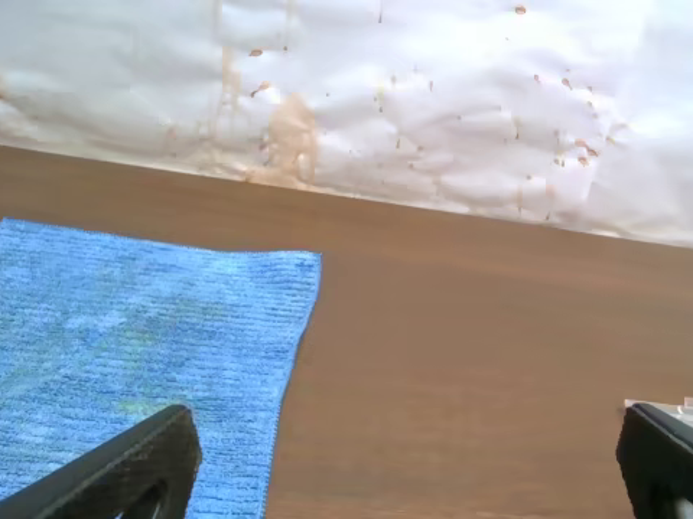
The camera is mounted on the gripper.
Does the cloth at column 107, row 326 sit on the left-hand side of the gripper in this picture? Write 1 for yes and 0 for no.
1
How far forward of the tool tip is the cloth, along the tool axis? A rough figure will do.
0.20 meters
